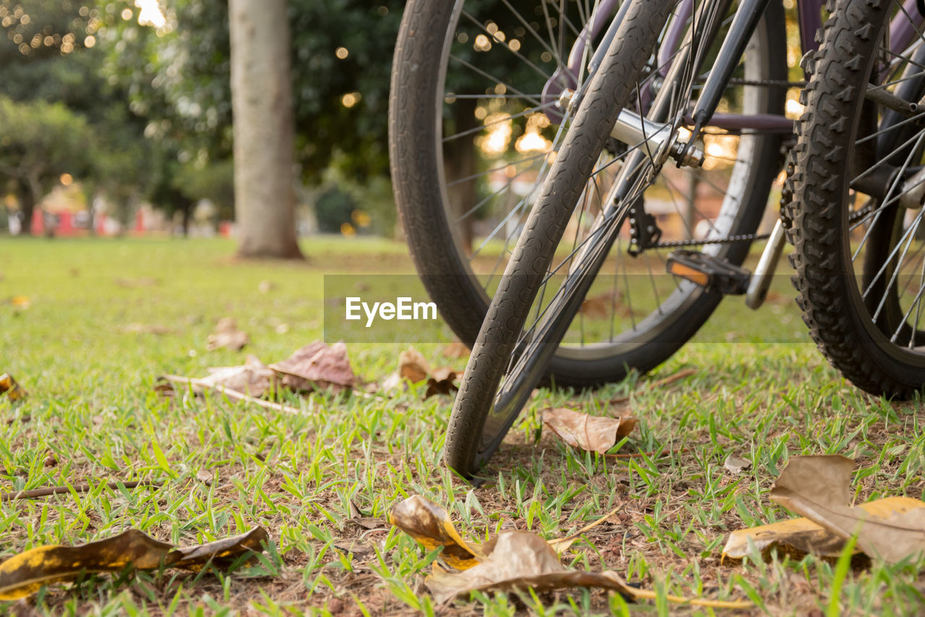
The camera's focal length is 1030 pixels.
Euclidean pixel (645,338)–the bicycle pedal seen at (709,271) (cm):
15
Euclidean the yellow dried leaf seen at (587,429)–the brown leaf on grass seen at (519,570) (cm):
27
Euclidean pixel (568,186)–the dry fallen leaf seen at (505,558) (cm):
28
Euclidean pixel (408,67)–pixel (446,6) (cm):
7
the dry fallen leaf seen at (505,558) vs the yellow dried leaf seen at (587,429) nearer:
dry fallen leaf
the brown leaf on grass seen at (519,570) z-depth (cm):
68
